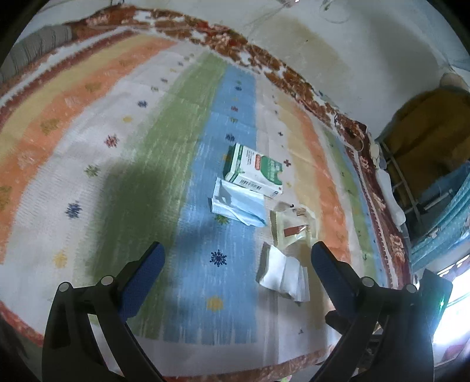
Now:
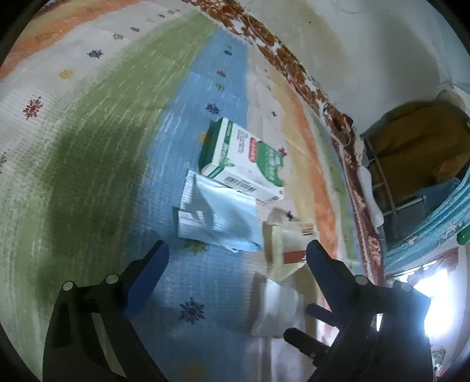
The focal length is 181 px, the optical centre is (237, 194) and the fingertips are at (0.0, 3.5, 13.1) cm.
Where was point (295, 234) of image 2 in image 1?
[291, 216]
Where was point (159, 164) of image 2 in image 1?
[198, 174]
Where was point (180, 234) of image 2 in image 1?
[213, 210]
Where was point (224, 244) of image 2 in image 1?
[241, 220]
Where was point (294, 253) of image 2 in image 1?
[291, 228]
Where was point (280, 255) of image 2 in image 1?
[282, 231]
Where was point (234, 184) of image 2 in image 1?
[246, 184]
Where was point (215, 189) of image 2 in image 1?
[235, 189]
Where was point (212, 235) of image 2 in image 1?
[233, 214]
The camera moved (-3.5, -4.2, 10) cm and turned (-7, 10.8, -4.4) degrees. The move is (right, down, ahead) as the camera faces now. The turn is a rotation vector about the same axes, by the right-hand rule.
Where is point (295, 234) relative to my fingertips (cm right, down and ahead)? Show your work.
In image 1: (291, 216)
Lens distortion: small
Without the rotation = (291, 216) rotated by (7, -10.8, 4.4) degrees = (254, 196)
Shift in x = 254 − 295 = -41 px
Pixels from centre = 254 − 237 = 17 px
Depth = (focal length × move right − pixels from centre × move ahead) / shift = (181 × (-3.5) − 17 × 10) / (-41) = (-633.5 − 170) / (-41) = -803.5 / (-41) = 19.6 cm
Right of the camera ≈ 6.6 cm
Down from the camera ≈ 4.7 cm
From the fingertips = (right, down, depth) − fingertips = (6.6, 4.7, 19.6) − (0.0, 3.5, 13.1) = (6.6, 1.2, 6.5) cm
Between the fingers? no
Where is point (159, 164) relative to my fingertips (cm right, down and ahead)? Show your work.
In image 1: (198, 174)
Lens distortion: small
Without the rotation = (198, 174) rotated by (7, -10.8, 4.4) degrees = (162, 145)
Shift in y = 145 − 164 = -19 px
Pixels from centre = 145 − 194 = -49 px
Depth = (focal length × move down − pixels from centre × move ahead) / shift = (181 × (-4.2) − (-49) × 10) / (-19) = (-760.2 − (-490)) / (-19) = -270.2 / (-19) = 14.2 cm
Right of the camera ≈ -6.7 cm
Down from the camera ≈ -2.5 cm
From the fingertips = (right, down, depth) − fingertips = (-6.7, -2.5, 14.2) − (0.0, 3.5, 13.1) = (-6.7, -6.0, 1.1) cm
Between the fingers? no
